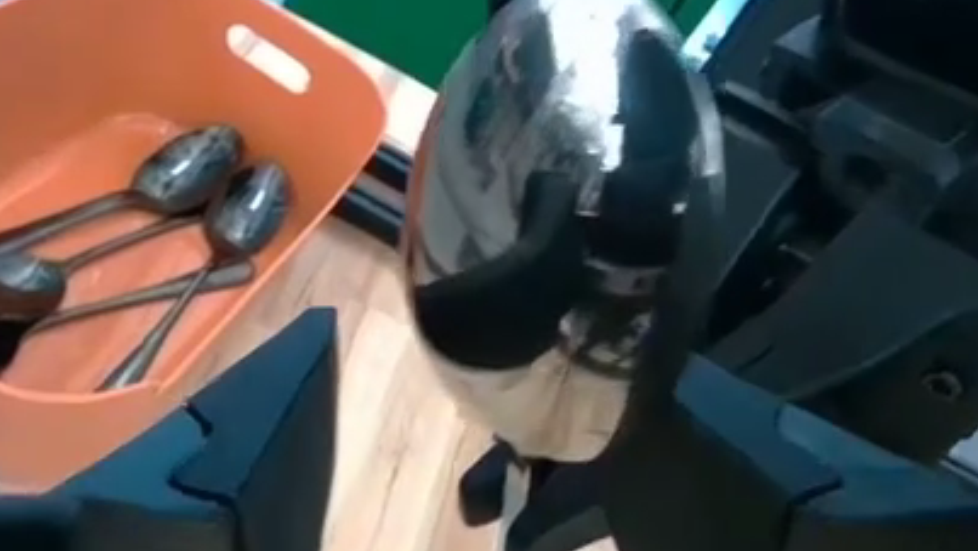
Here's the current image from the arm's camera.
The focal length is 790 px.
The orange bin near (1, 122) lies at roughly 0.426 meters from the camera.
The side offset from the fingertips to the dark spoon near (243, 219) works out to 0.096 meters to the left.
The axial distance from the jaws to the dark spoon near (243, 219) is 0.350 meters.
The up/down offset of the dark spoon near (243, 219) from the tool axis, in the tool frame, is 0.115 meters down.
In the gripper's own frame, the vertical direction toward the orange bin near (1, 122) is down.
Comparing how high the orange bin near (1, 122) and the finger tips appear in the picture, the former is higher.
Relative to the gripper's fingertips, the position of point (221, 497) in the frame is lower.
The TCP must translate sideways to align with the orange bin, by 0.219 meters to the left.
